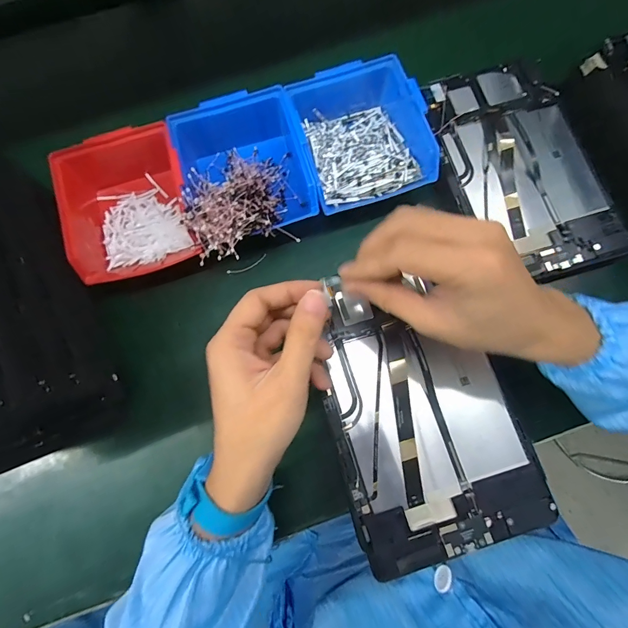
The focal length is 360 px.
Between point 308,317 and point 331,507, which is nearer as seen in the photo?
point 308,317

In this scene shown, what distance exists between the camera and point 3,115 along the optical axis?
22.89 inches

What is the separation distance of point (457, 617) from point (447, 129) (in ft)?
1.456

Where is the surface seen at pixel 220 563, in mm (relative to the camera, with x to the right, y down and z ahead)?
(-60, 159, 230)

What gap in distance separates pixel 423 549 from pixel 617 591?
0.120 meters

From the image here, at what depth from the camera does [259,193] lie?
13.61 inches

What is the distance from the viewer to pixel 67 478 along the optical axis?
0.345 m

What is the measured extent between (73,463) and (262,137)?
0.393 meters

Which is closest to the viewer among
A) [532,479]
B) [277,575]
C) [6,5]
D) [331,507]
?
[532,479]

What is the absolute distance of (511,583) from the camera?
0.281m

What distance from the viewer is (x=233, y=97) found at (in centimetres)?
36.2

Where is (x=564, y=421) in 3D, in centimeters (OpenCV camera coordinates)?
(20.8, 8.9, 30.0)

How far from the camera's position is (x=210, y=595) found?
8.82 inches

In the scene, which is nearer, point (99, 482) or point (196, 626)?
point (196, 626)

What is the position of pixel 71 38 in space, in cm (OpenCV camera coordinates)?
(-40.8, -46.3, 60.6)

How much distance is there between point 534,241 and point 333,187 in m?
0.212

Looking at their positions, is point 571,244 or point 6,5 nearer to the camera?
point 571,244

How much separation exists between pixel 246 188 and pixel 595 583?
1.355 ft

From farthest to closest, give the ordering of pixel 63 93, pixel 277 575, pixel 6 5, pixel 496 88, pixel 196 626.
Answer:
pixel 63 93
pixel 6 5
pixel 277 575
pixel 496 88
pixel 196 626

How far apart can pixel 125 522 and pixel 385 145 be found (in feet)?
1.505

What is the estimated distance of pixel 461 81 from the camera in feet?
1.298

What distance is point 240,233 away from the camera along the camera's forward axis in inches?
13.15

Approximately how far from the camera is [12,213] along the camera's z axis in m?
0.295
